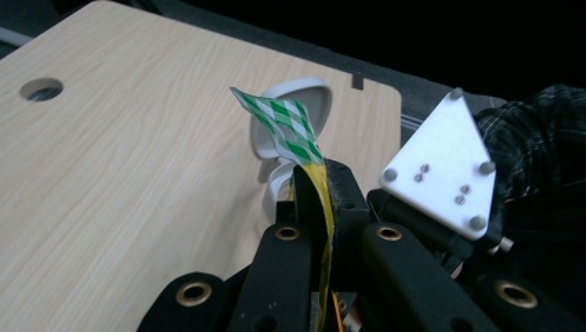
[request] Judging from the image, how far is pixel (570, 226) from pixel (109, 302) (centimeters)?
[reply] 49.6 cm.
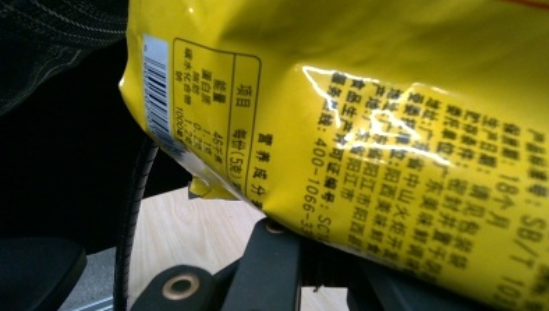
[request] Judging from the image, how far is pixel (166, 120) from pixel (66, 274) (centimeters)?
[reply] 22.9 cm.
